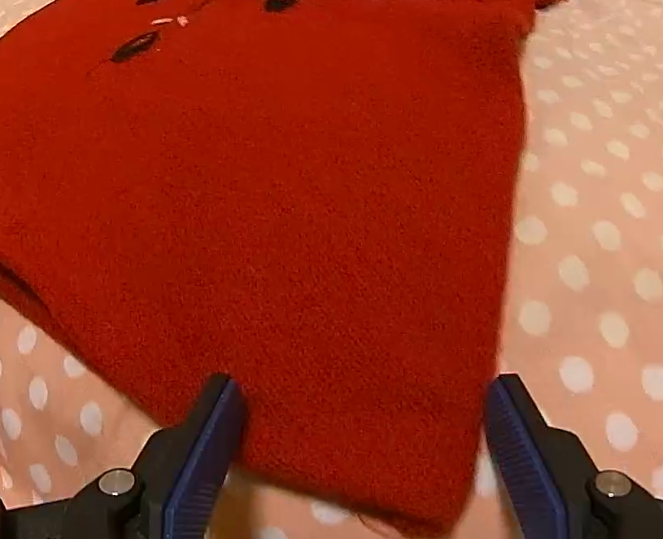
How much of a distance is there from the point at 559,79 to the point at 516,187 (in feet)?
0.27

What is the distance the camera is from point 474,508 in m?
0.10

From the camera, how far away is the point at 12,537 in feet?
0.21

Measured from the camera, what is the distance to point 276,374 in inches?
4.91

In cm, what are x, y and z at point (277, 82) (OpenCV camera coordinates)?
(-2.3, -7.6, 19.5)

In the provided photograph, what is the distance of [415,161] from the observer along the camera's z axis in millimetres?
161

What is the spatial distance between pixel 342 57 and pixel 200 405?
0.530 feet

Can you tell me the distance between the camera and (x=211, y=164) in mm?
169

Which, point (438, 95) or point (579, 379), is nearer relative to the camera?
point (579, 379)

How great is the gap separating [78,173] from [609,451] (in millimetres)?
198

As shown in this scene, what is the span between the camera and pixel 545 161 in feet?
0.54

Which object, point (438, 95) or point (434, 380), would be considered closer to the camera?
point (434, 380)

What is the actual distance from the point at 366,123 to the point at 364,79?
1.17 inches

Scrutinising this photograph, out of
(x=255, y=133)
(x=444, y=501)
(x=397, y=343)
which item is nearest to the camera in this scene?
(x=444, y=501)

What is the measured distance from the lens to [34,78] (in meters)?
0.23

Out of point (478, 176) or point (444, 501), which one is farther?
point (478, 176)

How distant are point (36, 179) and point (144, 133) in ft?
0.16

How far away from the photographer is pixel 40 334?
14.7 centimetres

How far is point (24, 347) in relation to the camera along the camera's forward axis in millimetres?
146

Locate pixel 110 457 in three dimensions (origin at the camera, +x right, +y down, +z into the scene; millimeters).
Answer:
(-64, 54, 128)

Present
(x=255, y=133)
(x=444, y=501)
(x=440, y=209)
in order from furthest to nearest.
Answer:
(x=255, y=133), (x=440, y=209), (x=444, y=501)

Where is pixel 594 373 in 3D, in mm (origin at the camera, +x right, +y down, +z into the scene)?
(70, 28, 120)

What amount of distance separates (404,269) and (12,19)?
41.0 centimetres
